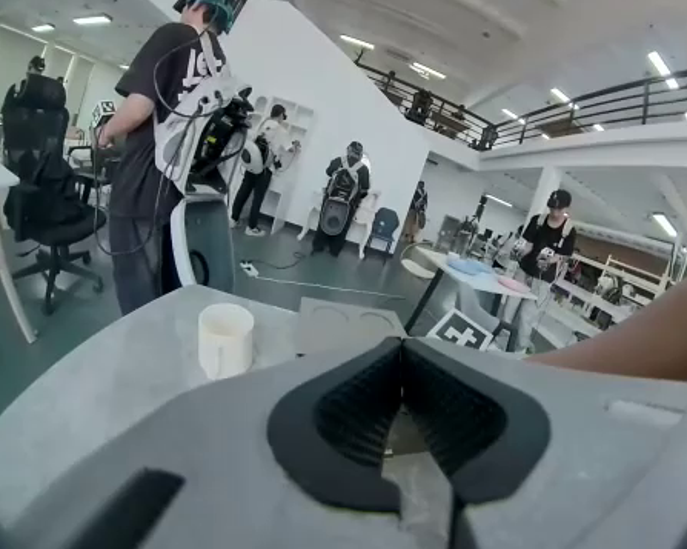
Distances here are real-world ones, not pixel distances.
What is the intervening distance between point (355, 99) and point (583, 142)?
3407 mm

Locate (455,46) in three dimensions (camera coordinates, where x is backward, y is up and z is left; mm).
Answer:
(-4059, 6378, -2857)

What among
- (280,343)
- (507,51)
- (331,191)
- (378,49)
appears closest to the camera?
(280,343)

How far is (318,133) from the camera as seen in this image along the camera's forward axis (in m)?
3.15

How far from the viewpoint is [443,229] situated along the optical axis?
5934mm

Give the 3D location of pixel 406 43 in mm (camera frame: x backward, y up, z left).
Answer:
(-4737, 6943, -1542)

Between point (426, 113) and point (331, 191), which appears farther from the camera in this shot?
point (426, 113)

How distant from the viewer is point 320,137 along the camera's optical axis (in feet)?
10.43

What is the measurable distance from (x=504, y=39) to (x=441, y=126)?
306.1 centimetres

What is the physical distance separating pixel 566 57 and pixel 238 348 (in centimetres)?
634.1

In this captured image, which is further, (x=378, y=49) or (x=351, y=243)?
(x=378, y=49)

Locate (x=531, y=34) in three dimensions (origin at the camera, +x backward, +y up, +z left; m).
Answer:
(-2.416, 5.531, -4.116)

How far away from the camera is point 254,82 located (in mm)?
2786

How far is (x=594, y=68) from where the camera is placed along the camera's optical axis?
1778mm

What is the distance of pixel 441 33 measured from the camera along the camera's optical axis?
3.77 m

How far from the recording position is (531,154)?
2769 mm

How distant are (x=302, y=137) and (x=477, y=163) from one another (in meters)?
4.20

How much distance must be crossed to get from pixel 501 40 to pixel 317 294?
7269 millimetres

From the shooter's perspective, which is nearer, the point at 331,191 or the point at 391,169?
the point at 331,191

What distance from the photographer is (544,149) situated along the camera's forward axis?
2.39 meters

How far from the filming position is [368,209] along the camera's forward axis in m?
3.40

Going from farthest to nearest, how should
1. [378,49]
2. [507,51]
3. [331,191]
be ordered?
[378,49] → [507,51] → [331,191]

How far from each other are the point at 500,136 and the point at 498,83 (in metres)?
1.66
